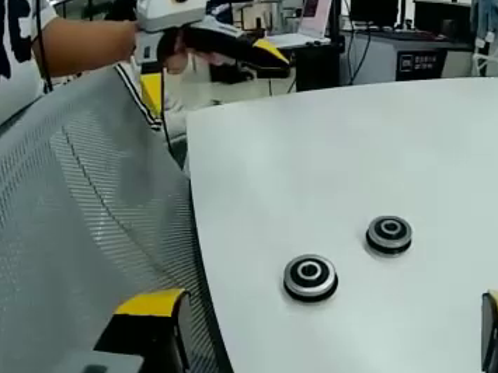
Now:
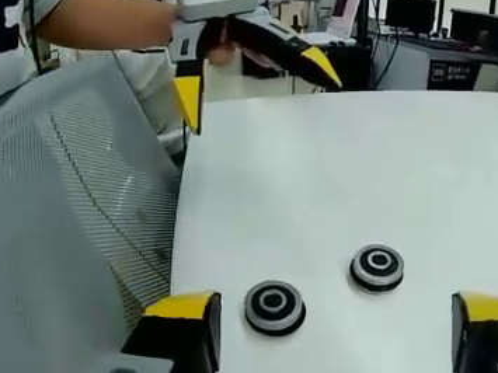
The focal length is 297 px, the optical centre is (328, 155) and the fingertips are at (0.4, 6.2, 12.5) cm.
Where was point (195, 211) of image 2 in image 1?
[210, 206]
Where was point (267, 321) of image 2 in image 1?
[306, 289]
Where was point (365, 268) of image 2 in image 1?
[379, 234]
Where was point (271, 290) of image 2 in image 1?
[307, 262]
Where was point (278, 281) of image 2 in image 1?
[311, 254]
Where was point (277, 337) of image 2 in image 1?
[314, 303]
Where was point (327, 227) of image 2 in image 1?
[337, 207]
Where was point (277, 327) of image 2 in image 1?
[315, 293]
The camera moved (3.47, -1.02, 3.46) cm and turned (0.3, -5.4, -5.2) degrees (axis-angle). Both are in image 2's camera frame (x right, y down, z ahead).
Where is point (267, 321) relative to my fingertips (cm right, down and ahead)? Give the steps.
Same point in image 1: (306, 289)
Lens distortion: too large to triangulate
Depth ≈ 17.4 cm
Right of the camera ≈ -4.1 cm
Down from the camera ≈ 11.2 cm
Offset = (right, down, depth) - fingertips = (-4.1, 11.2, 17.4) - (0.4, 6.2, 12.5) = (-4.5, 5.0, 4.9) cm
Is that point where the fingertips would close? no
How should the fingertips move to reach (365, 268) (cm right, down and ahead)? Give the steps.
Same point in image 1: (379, 234)
Lens distortion: small
Corrected for the turn = (379, 234) rotated by (-0.3, 5.4, 5.2) degrees = (401, 243)
Parallax in x = 401 - 365 = 36 px
Pixels from centre = 401 - 328 = 73 px
Depth = (focal length · move right - pixels from centre · move ahead) / parallax = (297 · 3.47 - 73 · 3.46) / 36 = (1030.59 - 252.58) / 36 = 778.01 / 36 = 21.6 cm
Right of the camera ≈ 2.9 cm
Down from the camera ≈ 8.7 cm
Offset = (right, down, depth) - fingertips = (2.9, 8.7, 21.6) - (0.4, 6.2, 12.5) = (2.5, 2.5, 9.1) cm
Is that point where the fingertips would close? no
